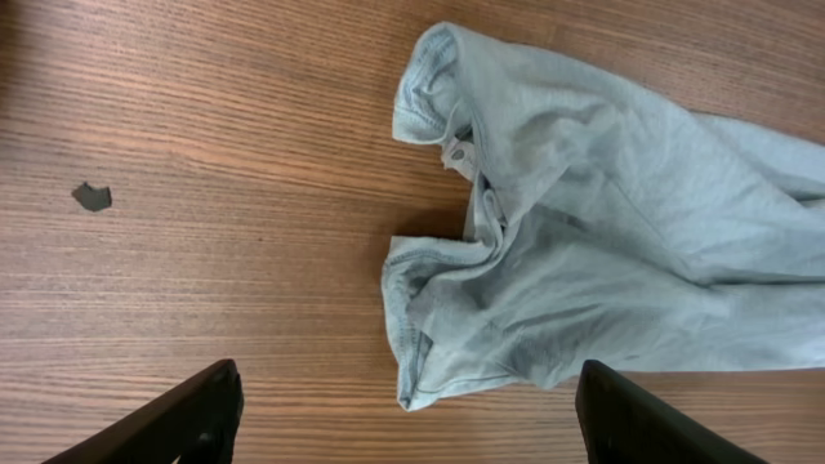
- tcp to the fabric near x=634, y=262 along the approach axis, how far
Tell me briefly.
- About 16.4 centimeters along the axis.
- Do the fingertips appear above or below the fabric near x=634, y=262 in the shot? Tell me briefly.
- The fingertips appear below the fabric near x=634, y=262 in the shot.
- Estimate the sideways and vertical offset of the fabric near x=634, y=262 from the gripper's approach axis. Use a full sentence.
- It's 14.4 centimeters right and 6.3 centimeters down in the gripper's frame.
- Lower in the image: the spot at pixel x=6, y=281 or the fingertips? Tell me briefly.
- In the image, the fingertips appear lower than the spot at pixel x=6, y=281.
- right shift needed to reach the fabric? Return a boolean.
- true
